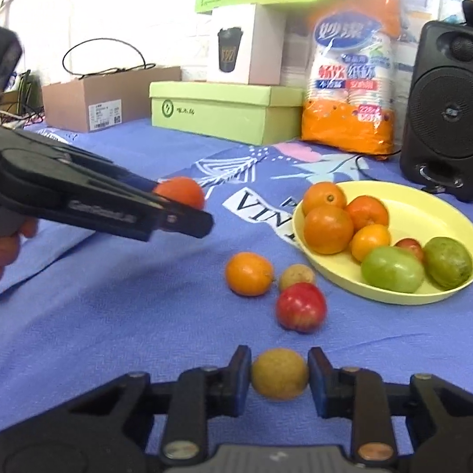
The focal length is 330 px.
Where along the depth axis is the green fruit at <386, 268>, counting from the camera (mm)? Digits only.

228

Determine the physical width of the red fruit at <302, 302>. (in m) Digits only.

0.032

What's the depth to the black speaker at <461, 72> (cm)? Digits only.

30.3

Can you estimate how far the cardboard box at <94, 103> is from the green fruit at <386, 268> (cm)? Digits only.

64.7

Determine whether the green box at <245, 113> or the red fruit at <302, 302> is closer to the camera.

red fruit

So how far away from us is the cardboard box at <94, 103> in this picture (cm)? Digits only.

53.7

